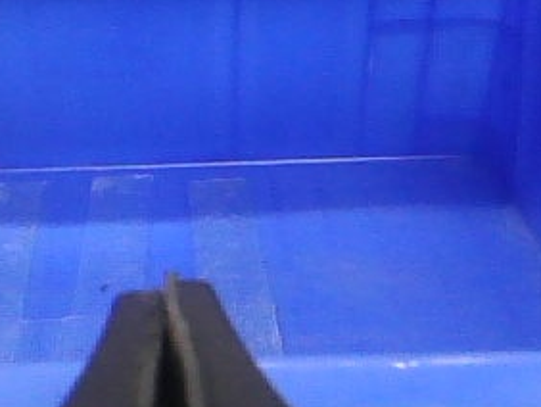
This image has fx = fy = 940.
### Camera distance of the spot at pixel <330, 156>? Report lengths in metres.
Approx. 0.497 m

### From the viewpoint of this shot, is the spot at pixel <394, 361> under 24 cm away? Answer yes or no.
Yes

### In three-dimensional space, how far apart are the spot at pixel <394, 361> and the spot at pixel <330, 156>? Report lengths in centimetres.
Approx. 33.9 cm

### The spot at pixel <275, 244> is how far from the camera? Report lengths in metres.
Approx. 0.444 m

